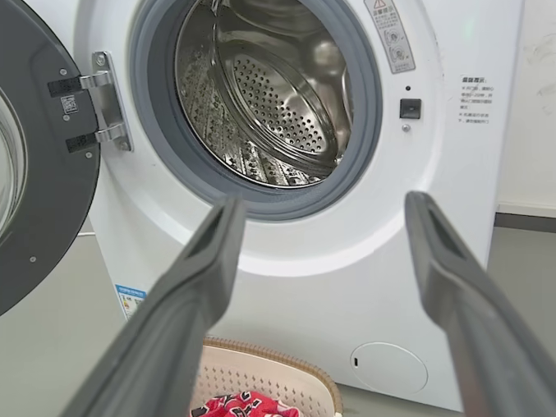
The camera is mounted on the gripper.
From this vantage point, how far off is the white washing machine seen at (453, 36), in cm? 35.8 cm
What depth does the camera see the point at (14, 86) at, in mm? 490 mm
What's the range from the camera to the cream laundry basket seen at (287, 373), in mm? 586 mm
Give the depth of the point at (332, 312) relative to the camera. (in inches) 23.5 in
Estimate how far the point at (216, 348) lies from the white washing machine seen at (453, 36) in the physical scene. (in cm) 51.8 cm
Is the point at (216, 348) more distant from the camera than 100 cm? no
